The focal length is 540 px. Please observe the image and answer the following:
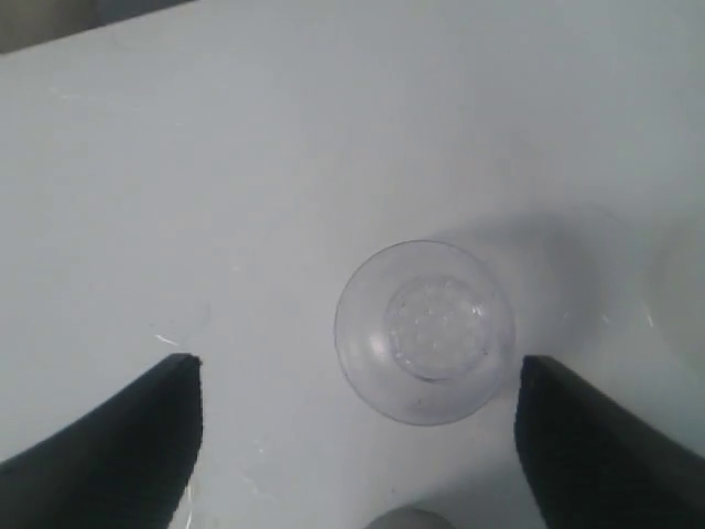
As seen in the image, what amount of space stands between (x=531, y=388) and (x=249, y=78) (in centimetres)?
25.7

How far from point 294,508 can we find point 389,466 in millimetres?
50

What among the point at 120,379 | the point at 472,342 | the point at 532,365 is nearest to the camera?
the point at 532,365

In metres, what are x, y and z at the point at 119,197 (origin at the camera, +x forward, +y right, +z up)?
(0.299, -0.127, 0.023)

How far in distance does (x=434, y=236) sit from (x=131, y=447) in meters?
0.224

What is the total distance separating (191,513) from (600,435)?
0.235m

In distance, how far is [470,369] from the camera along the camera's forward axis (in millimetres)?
232

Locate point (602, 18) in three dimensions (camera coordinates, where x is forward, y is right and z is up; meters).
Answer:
(0.321, 0.147, 0.130)

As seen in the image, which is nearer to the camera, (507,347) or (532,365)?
(532,365)

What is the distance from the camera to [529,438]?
0.366ft

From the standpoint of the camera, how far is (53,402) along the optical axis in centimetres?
27.4

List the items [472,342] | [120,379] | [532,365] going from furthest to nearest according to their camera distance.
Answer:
1. [120,379]
2. [472,342]
3. [532,365]

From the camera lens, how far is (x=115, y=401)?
0.304 ft

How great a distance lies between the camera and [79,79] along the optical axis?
1.032 feet

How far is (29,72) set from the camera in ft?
1.035

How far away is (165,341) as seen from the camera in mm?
281

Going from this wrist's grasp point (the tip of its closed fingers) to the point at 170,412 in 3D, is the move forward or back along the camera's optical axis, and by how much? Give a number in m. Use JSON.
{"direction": "back", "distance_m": 0.020}

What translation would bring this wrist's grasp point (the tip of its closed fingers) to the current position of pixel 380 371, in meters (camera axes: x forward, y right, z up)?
(0.115, 0.011, -0.025)

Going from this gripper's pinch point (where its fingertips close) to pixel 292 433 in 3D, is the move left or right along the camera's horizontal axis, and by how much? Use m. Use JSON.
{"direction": "left", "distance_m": 0.031}

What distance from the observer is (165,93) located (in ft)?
1.024

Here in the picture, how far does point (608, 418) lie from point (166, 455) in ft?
0.251

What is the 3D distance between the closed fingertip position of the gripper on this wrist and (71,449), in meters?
0.059

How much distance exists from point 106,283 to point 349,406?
0.468 feet

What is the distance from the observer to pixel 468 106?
1.014ft

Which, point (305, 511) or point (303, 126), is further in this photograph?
point (303, 126)

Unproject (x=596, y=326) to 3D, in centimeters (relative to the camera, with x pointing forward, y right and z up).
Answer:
(28.2, 12.7, -4.4)

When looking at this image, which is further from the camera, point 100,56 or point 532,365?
point 100,56
